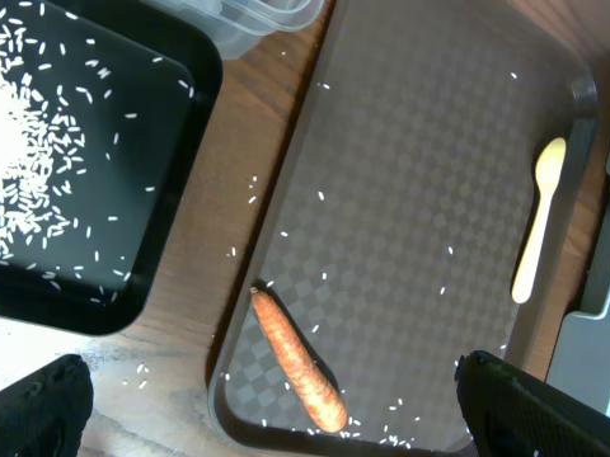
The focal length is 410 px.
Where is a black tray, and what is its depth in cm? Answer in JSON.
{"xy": [447, 90], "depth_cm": 35.1}
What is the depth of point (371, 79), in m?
0.32
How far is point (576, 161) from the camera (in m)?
0.41
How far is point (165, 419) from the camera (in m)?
0.29
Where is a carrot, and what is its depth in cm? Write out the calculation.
Location: (323, 404)
Edge pixels: (255, 289), (339, 429)
Span in pixels = √((339 − 255)² + (429 − 289)²) = 163 px
Physical span ≈ 12.5 cm
Depth = focal length × physical span ÷ span in pixels = 410 × 12.5 ÷ 163 = 31.4 cm
